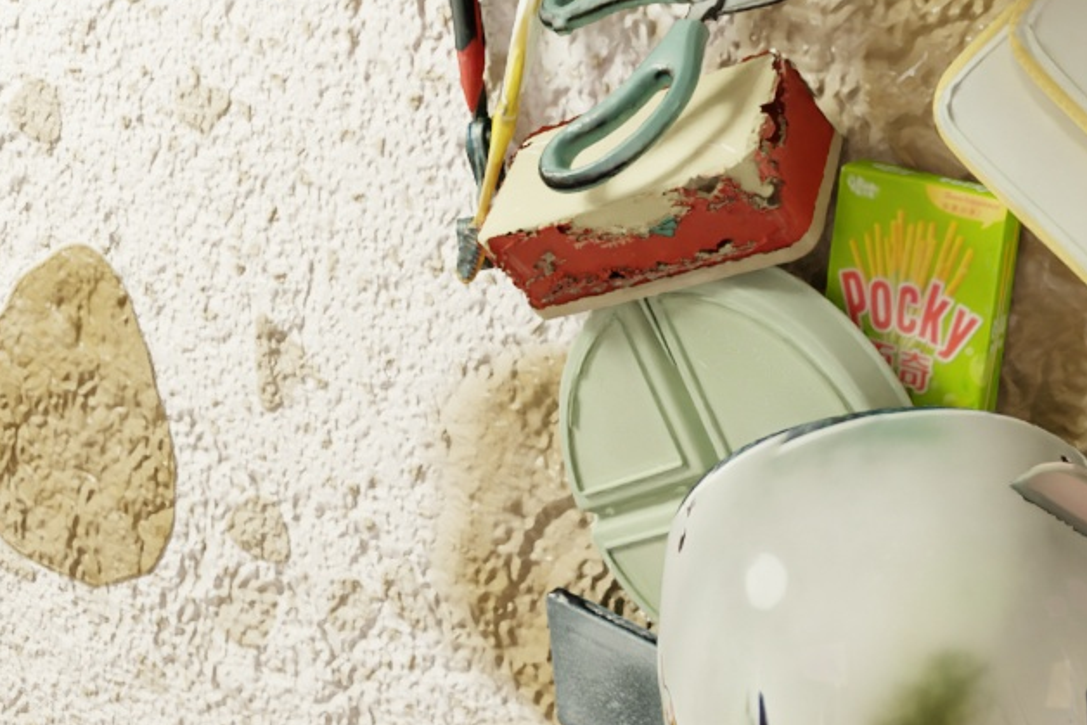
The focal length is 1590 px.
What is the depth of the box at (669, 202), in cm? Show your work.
Edges: (485, 258), (838, 135)
Real size ≈ 17.8 cm
Size in the image = √((838 - 485)² + (258 - 135)²) = 374 px
Depth = focal length × real size / size in the image = 1590 × 17.8 / 374 = 75.7 cm
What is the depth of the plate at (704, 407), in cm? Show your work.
Edges: (593, 540), (851, 320)
Real size ≈ 16.7 cm
Size in the image = √((851 - 593)² + (540 - 320)²) = 339 px
Depth = focal length × real size / size in the image = 1590 × 16.7 / 339 = 78.3 cm
